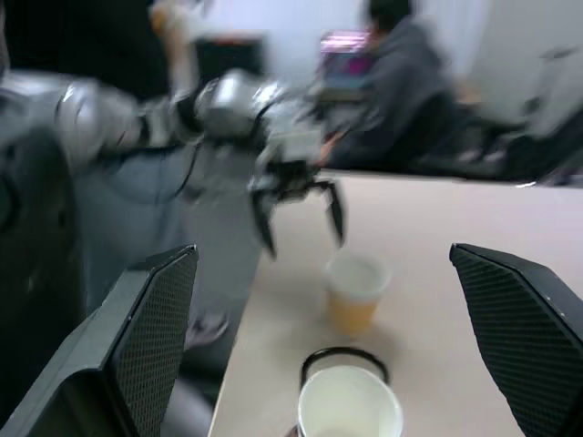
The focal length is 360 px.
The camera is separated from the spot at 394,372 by 39.2 centimetres.
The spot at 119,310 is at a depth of 6.6 centimetres.
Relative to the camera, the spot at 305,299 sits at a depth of 48.3 centimetres.
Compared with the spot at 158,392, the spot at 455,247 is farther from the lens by 3.2 centimetres.
